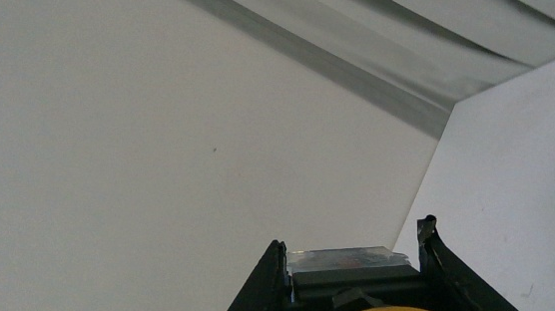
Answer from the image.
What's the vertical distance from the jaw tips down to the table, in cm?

About 31.6 cm

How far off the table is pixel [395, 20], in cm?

About 24.0 cm

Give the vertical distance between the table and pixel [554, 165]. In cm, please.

About 0.0 cm

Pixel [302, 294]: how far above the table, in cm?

About 32.3 cm

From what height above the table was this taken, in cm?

About 34.5 cm

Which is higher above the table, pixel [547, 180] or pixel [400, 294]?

Pixel [400, 294]

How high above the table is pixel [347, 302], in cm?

About 31.5 cm

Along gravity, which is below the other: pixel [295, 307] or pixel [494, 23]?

Pixel [494, 23]

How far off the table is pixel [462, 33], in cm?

About 14.7 cm

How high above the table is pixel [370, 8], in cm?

About 28.4 cm

